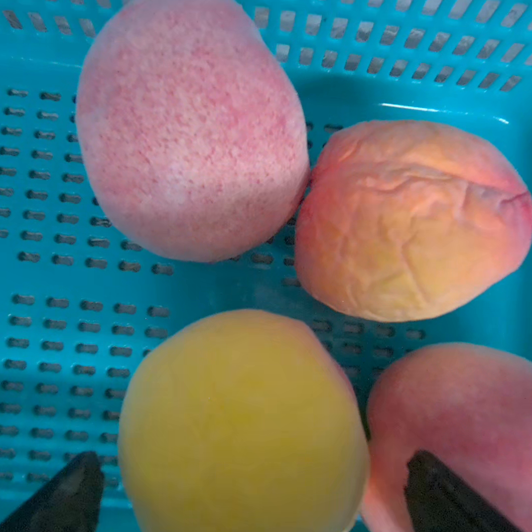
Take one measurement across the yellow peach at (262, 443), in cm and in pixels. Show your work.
Actual span ~ 6.2 cm
Endpoints: (125, 489), (358, 412)
Apparent span = sqrt((358 - 125)**2 + (489 - 412)**2) = 245 px
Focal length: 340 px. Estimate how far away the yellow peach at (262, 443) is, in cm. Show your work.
Depth = focal length * actual span / apparent span = 340 * 6.2 / 245 = 8.6 cm
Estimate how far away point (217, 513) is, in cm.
7.8
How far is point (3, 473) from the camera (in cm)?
15.0
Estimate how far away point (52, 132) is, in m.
0.156
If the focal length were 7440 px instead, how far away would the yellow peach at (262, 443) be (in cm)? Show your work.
Depth = focal length * actual span / apparent span = 7440 * 6.2 / 245 = 188.3 cm
